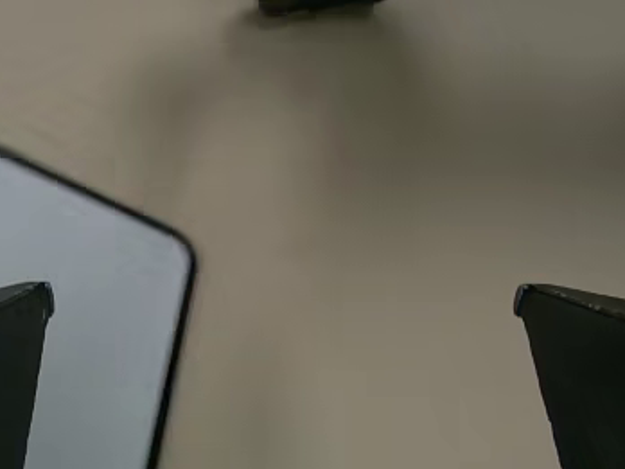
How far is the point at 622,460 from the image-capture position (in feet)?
0.265

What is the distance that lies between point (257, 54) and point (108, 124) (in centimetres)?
8.9

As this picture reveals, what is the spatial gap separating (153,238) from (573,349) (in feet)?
0.717

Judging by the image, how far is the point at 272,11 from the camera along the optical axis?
0.396 metres

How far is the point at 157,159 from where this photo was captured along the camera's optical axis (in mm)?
342

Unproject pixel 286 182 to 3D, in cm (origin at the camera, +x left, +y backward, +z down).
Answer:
(1.2, -32.6, -2.4)

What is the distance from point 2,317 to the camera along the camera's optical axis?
7.9cm

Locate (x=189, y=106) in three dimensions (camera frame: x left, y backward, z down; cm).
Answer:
(6.4, -36.5, -6.6)

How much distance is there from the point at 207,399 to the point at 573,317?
0.183 meters

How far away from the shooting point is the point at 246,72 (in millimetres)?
376

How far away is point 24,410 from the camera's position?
87mm

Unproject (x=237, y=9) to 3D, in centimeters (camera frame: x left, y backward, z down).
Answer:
(4.3, -41.1, -13.0)

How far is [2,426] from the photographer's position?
3.06 inches

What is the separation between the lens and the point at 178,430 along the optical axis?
9.76 inches

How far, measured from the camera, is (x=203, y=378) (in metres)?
0.261
